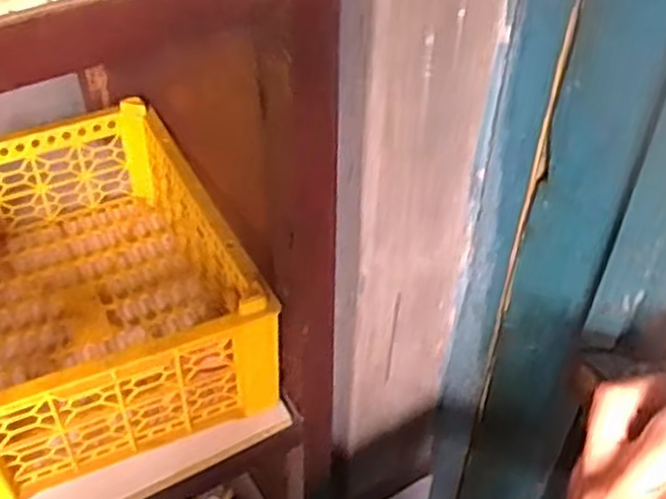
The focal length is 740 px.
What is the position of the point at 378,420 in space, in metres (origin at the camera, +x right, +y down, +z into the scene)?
(0.038, 0.148, 0.641)

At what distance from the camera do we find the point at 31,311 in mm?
610

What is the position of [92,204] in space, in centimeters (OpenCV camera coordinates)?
(-23.2, -4.3, 69.9)

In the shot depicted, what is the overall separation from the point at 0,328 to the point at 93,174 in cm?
17.2

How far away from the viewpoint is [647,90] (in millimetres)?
388

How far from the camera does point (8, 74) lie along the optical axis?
0.275 meters

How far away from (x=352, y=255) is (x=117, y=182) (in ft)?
0.989

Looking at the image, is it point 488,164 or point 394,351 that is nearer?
point 488,164

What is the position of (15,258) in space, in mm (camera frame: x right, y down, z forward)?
(-289, 8, 654)

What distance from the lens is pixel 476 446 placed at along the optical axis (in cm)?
66.9

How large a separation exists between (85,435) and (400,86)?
30.5cm

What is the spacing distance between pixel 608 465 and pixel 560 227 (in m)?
0.154

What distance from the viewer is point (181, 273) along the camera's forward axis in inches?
25.16

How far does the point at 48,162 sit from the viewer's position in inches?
25.97

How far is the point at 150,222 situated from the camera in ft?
2.284

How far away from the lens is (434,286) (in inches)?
22.46

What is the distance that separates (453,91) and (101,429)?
0.317 m

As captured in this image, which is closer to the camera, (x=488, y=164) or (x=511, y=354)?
(x=488, y=164)

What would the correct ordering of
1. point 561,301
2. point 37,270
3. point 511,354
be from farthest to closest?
1. point 37,270
2. point 511,354
3. point 561,301

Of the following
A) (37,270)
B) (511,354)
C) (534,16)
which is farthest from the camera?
(37,270)

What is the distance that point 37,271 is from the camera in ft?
2.116

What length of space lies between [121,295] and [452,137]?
30.8 cm

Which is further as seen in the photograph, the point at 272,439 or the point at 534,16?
the point at 272,439
